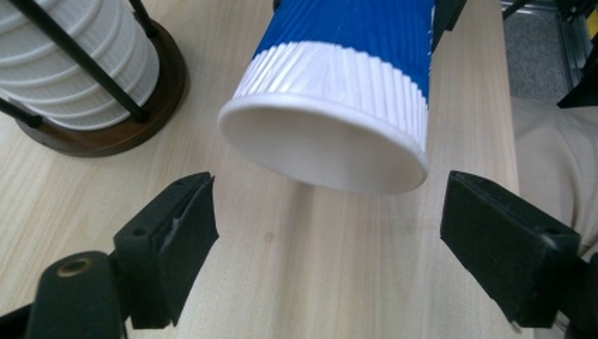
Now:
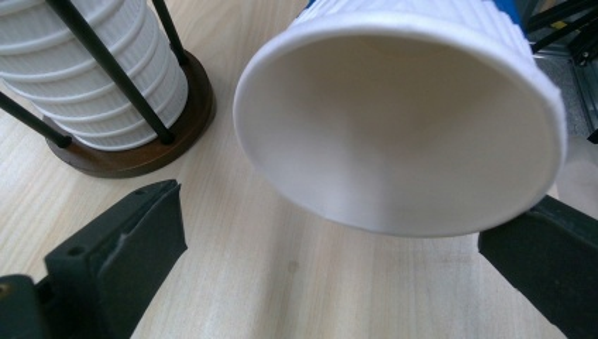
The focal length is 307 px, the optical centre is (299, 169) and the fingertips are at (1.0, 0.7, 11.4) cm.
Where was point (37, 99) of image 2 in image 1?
[2, 84]
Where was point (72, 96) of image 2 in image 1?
[37, 80]
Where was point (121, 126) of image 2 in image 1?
[93, 106]
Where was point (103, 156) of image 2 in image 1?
[77, 135]
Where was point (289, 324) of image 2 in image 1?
[267, 288]
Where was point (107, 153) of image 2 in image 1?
[81, 132]
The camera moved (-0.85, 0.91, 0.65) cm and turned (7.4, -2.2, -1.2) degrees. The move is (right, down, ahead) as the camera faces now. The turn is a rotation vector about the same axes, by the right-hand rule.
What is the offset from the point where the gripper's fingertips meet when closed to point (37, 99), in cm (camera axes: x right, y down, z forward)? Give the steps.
In image 1: (2, 84)
Lens distortion: small
With the camera's turn undone = (2, 84) rotated by (-7.4, 2.2, 1.2) degrees = (33, 122)
Disparity in y = 122 − 99 = 23 px
Pixels from centre = 122 − 169 = -47 px
Depth = (focal length × move down − pixels from centre × move ahead) ÷ disparity = (307 × 0.91 − (-47) × 0.65) ÷ 23 = (279.37 − (-30.55)) ÷ 23 = 309.92 ÷ 23 = 13.5 cm
Right of the camera ≈ -11.7 cm
Down from the camera ≈ -3.1 cm
Offset = (right, down, depth) − fingertips = (-11.7, -3.1, 13.5) − (1.0, 0.7, 11.4) = (-12.7, -3.8, 2.1) cm
Between the fingers? no
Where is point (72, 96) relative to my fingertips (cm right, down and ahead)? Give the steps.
In image 1: (37, 80)
Lens distortion: small
With the camera's turn undone = (37, 80) rotated by (-7.4, 2.2, 1.2) degrees = (65, 119)
Disparity in y = 119 − 96 = 23 px
Pixels from centre = 119 − 169 = -50 px
Depth = (focal length × move down − pixels from centre × move ahead) ÷ disparity = (307 × 0.91 − (-50) × 0.65) ÷ 23 = (279.37 − (-32.5)) ÷ 23 = 311.87 ÷ 23 = 13.6 cm
Right of the camera ≈ -10.2 cm
Down from the camera ≈ -3.3 cm
Offset = (right, down, depth) − fingertips = (-10.2, -3.3, 13.6) − (1.0, 0.7, 11.4) = (-11.2, -4.0, 2.2) cm
Between the fingers? no
